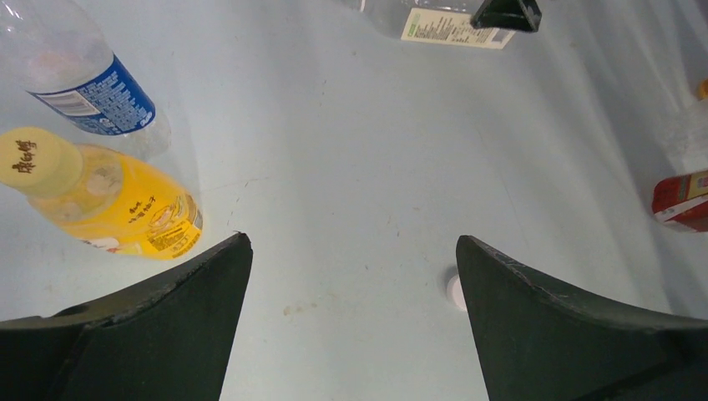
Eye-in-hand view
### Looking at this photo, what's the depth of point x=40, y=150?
16.2 centimeters

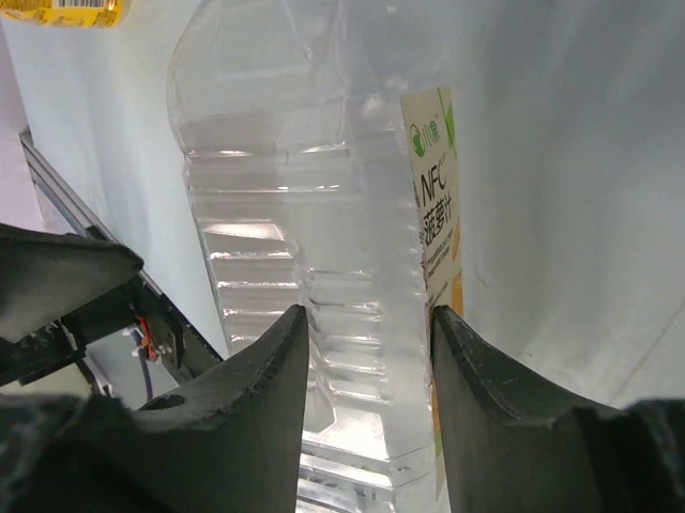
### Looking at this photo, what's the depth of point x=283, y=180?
13.5 centimeters

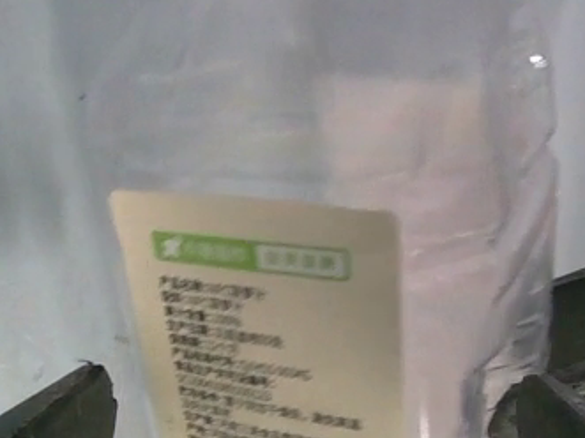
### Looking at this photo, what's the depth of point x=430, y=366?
13.9 centimeters

